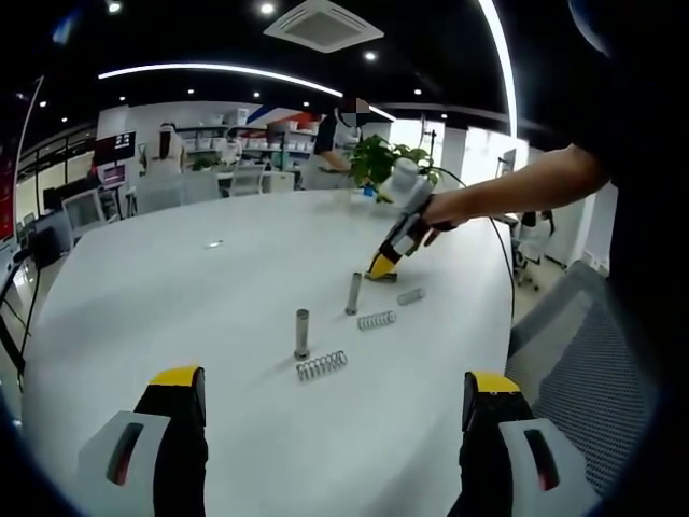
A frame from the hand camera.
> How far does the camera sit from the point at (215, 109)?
About 134.1 in.
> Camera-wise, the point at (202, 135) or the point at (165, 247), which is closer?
The point at (165, 247).
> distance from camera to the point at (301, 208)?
About 34.3 in.
